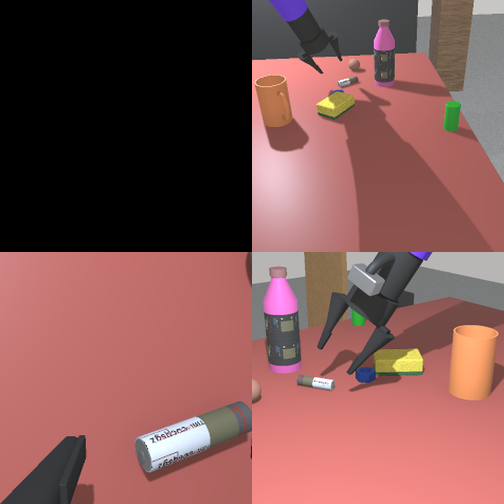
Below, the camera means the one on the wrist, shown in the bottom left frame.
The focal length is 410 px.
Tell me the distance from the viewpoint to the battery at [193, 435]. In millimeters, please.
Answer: 207
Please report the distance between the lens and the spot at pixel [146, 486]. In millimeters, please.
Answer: 217
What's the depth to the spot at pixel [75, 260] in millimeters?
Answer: 203
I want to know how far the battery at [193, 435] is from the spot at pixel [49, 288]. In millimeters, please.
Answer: 101
